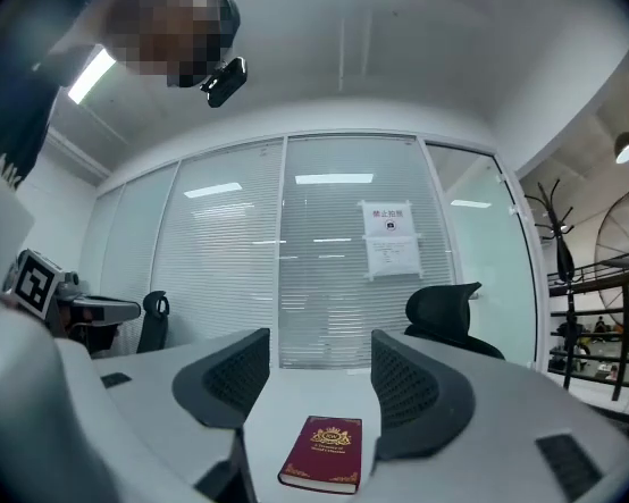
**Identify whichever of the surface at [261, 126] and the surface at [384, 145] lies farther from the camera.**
surface at [261, 126]

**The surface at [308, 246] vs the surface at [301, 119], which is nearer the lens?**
surface at [308, 246]

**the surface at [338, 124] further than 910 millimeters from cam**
Yep

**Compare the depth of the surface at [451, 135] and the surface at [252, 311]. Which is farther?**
surface at [451, 135]

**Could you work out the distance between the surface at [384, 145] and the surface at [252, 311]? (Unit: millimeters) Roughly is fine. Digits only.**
1464

